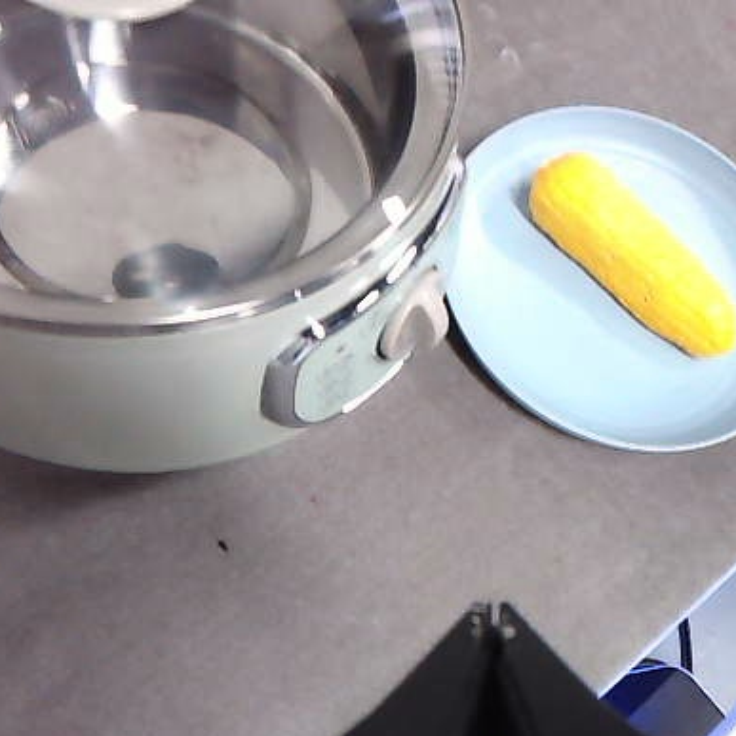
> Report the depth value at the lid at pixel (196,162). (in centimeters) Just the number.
40.5
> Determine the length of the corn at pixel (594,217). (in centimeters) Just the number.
13.5
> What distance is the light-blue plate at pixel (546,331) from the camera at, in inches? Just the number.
17.3
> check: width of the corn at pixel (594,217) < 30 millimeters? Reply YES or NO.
NO
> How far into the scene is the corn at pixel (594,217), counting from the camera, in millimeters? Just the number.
437
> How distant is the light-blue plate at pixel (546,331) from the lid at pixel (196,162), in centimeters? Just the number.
18.4
